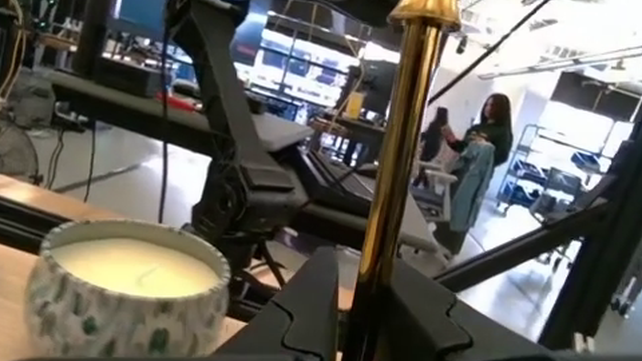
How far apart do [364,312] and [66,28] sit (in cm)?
472.8

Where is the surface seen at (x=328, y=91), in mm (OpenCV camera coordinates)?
(61, -796, 3892)

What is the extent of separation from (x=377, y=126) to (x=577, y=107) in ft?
7.356

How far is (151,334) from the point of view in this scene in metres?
0.126

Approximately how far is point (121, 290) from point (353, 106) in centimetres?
360.2

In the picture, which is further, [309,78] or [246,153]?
[309,78]

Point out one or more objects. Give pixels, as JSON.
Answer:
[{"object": "person", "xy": [478, 153]}, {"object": "speckled glass jar", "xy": [127, 290]}]

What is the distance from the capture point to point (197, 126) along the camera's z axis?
30.37 inches

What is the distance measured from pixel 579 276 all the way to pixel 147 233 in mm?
428

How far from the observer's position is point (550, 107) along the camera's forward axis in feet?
14.274

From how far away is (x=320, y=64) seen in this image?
151.98 inches

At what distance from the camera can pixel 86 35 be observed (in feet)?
2.517

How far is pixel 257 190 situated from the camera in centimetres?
44.6

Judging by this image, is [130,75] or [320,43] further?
[320,43]

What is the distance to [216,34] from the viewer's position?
1.697ft

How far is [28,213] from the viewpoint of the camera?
52.2 centimetres

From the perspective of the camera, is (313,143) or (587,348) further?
(313,143)

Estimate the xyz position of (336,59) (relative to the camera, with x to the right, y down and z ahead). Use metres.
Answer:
(0.131, -1.069, 3.843)
